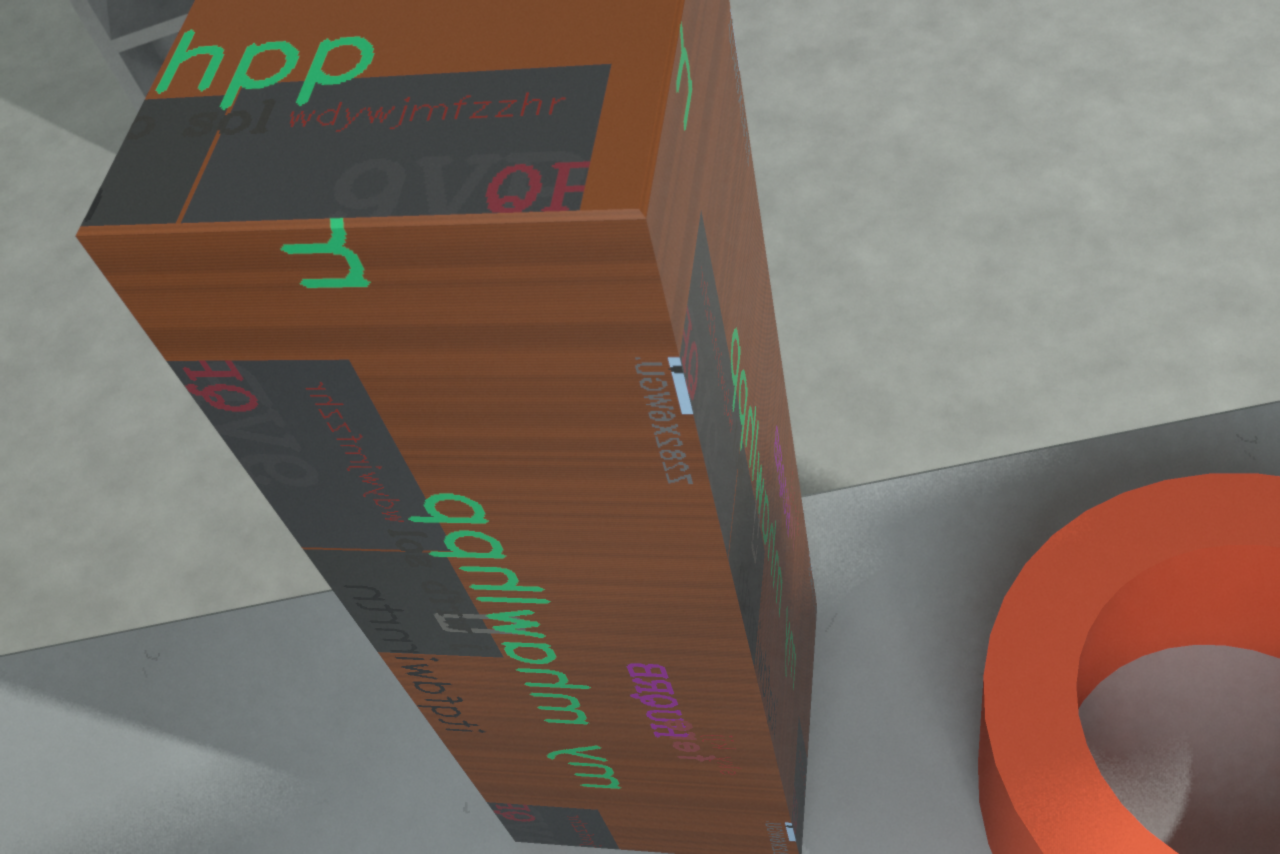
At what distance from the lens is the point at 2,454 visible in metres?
1.525

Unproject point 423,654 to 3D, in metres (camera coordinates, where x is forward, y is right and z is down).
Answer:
(0.248, -0.040, 0.042)

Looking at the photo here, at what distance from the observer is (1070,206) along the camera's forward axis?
146.3 cm

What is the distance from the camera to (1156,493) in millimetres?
305

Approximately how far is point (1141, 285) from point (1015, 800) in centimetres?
121.7

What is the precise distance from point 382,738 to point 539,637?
13.8 centimetres

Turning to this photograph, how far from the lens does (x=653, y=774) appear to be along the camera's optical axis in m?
0.283

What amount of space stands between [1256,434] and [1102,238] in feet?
3.711

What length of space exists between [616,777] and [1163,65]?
150.4 cm

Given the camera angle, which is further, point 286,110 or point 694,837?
point 694,837

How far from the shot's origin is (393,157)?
15.9 centimetres

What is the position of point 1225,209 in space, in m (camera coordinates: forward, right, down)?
(1.423, 0.620, -0.230)

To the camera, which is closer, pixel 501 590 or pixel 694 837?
pixel 501 590

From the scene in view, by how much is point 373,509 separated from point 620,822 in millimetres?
135

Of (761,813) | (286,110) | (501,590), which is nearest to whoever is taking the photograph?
(286,110)

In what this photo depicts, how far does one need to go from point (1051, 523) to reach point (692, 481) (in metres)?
0.200

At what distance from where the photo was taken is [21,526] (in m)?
1.456

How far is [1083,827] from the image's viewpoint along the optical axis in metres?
0.265

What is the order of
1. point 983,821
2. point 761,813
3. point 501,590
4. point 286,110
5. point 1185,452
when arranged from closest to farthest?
point 286,110 < point 501,590 < point 761,813 < point 983,821 < point 1185,452

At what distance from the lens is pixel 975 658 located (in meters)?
0.341

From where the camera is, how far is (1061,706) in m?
0.280

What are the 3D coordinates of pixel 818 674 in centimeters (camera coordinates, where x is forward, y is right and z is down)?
(34.6, 4.6, 6.4)
